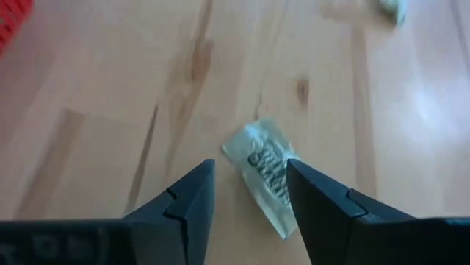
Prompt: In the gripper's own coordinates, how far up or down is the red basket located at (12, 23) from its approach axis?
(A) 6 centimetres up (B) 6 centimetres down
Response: A

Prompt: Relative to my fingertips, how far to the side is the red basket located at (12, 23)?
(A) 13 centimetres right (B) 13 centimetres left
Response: B

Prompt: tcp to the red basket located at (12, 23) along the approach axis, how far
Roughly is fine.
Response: 4 centimetres

